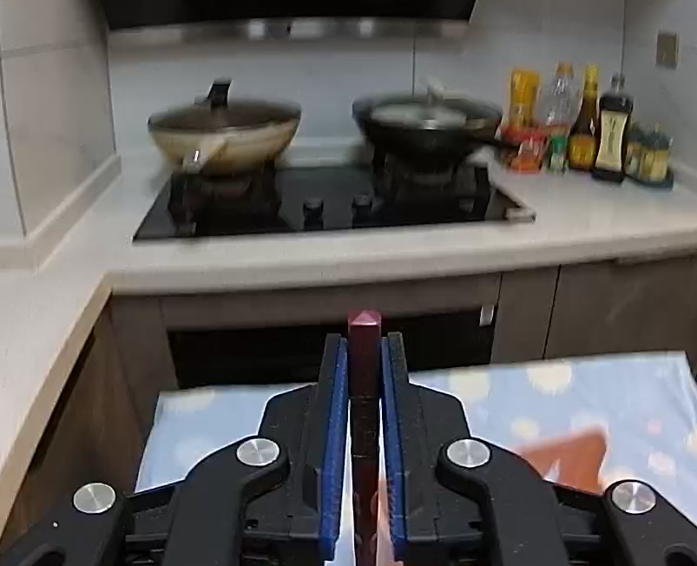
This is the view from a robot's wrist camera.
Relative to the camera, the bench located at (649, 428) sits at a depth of 21.9 inches.
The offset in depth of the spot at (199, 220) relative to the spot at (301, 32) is -6.8 inches.
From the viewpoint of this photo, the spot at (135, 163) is 51.1 inches away.
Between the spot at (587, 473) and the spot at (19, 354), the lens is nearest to the spot at (587, 473).
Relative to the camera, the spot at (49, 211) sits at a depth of 33.9 inches.
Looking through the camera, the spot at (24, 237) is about 30.3 inches away.
